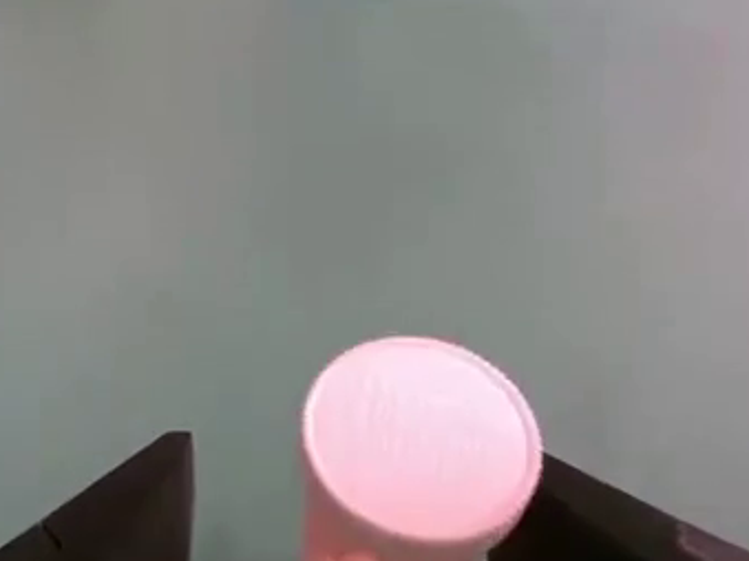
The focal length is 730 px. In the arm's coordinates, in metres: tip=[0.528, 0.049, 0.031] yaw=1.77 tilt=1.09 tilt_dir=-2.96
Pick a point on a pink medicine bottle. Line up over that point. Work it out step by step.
Pink medicine bottle: at (420, 506)
Spot straight below the gripper: (353, 476)
Gap right in the image ≈ 0.001 m
Gap up in the image ≈ -0.024 m
Image right, in the arm's axes = (cos(yaw), sin(yaw)) = (cos(1.77), sin(1.77)) = (-0.198, 0.980)
Image up, in the arm's axes = (-sin(yaw), cos(yaw)) = (-0.980, -0.198)
Move = gap right · image right + gap up · image up = 0.001 · (-0.198, 0.980) + (-0.024) · (-0.980, -0.198) = (0.023, 0.006) m
Target = tip + move = (0.528, 0.049) + (0.023, 0.006) = (0.551, 0.055) m
Length of the move = √(0.023² + 0.006²) = 0.024 m
Lined up already (within 0.02 m)? 0.024 ≥ 0.02, so no
